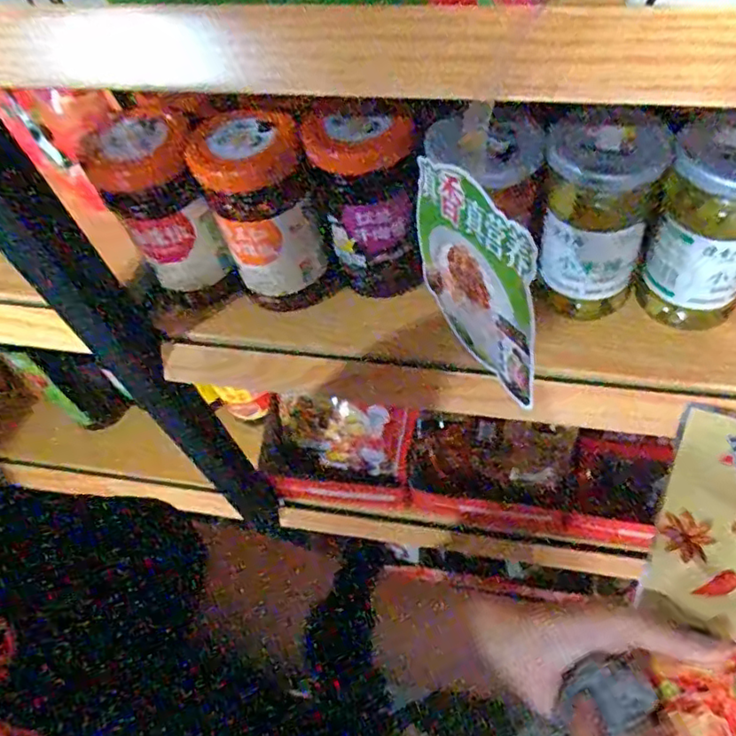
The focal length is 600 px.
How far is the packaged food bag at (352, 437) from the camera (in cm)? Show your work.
Edges: (277, 413), (412, 438)
True size ≈ 14.5 cm
Apparent size = √((412 - 277)² + (438 - 413)²) = 137 px
Depth = focal length × true size / apparent size = 600 × 14.5 / 137 = 63.5 cm
